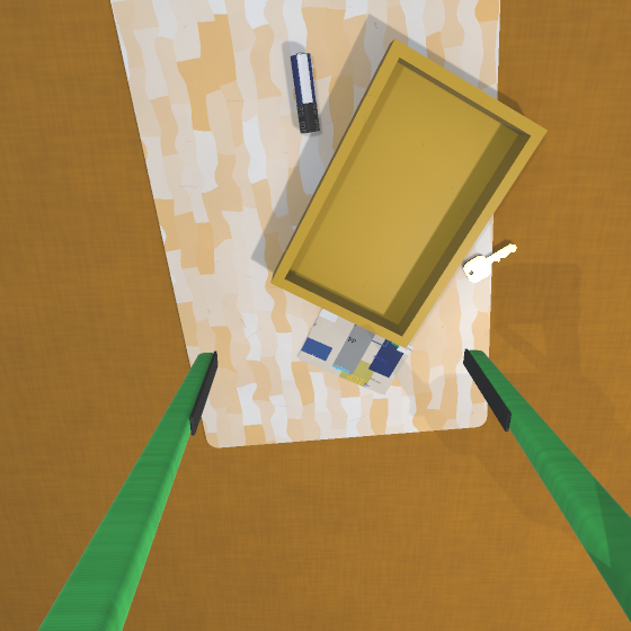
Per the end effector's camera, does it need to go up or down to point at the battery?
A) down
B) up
B
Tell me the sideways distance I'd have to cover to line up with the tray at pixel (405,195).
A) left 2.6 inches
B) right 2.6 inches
B
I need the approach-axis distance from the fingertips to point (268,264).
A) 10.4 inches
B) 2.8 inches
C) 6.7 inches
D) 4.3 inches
A
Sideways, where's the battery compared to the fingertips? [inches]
left 0.4 inches
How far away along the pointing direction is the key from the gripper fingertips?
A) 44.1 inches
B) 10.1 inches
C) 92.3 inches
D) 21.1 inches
B
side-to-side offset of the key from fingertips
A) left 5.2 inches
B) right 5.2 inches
B
